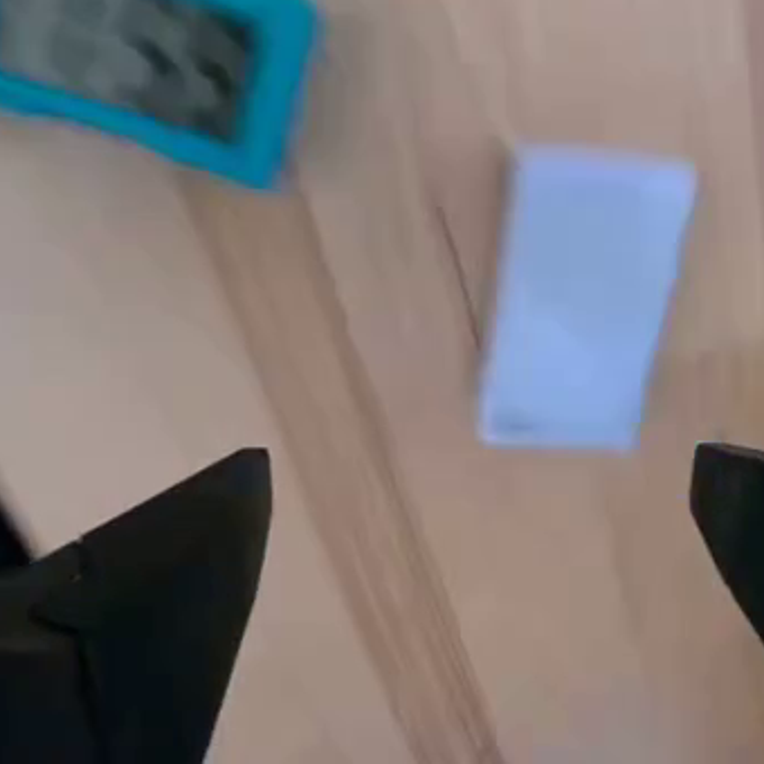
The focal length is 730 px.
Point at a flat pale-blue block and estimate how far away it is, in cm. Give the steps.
Location: (589, 293)
Opposite edges: (496, 290), (666, 312)
Size in the image = √((666 - 496)² + (312 - 290)²) = 171 px
Actual size ≈ 3.5 cm
Distance from the camera = focal length × actual size / size in the image = 730 × 3.5 / 171 = 14.9 cm
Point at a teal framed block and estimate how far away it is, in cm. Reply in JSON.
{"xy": [115, 57], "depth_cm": 12.8}
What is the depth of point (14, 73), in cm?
12.7
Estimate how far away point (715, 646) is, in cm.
20.7
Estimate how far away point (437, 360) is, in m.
0.167
